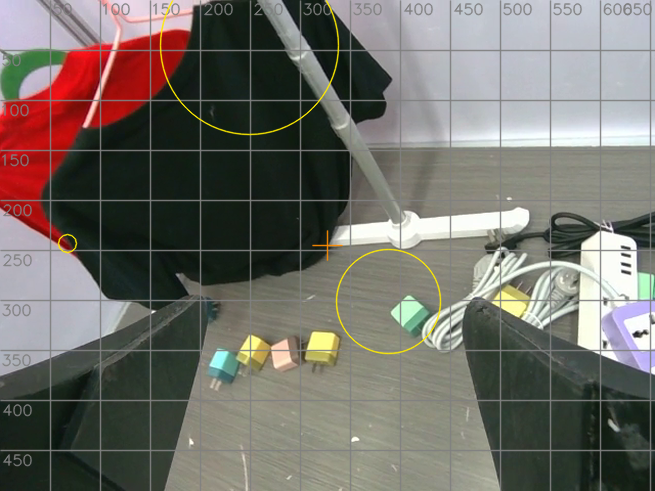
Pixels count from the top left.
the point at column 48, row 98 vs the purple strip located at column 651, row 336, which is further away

the point at column 48, row 98

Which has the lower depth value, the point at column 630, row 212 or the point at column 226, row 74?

the point at column 226, row 74

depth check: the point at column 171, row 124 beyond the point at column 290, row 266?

no

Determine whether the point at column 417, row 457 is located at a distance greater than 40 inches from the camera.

no

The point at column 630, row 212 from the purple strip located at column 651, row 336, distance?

roughly 9.2 inches

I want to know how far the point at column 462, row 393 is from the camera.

roughly 22.0 inches

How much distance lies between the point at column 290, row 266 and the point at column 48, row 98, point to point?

roughly 16.3 inches

